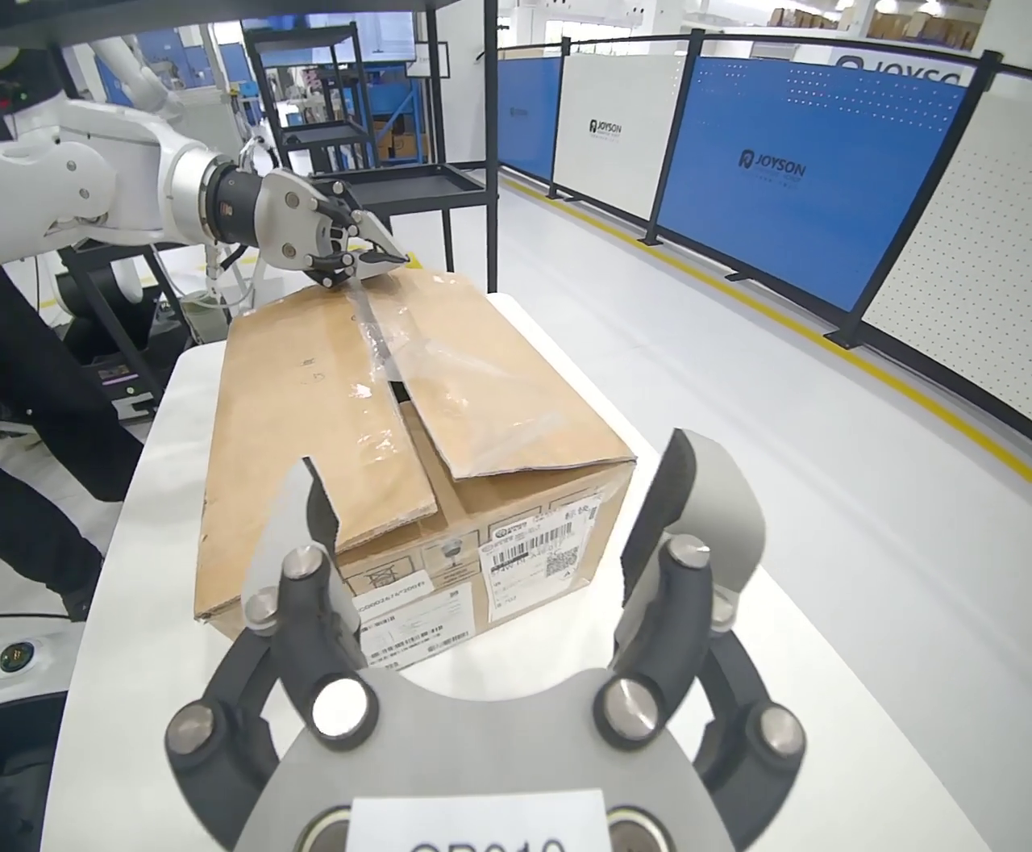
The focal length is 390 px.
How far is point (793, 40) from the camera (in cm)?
156.5
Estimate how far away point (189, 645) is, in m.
0.315
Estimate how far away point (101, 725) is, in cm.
27.2
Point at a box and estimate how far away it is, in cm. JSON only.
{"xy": [478, 498], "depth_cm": 21.8}
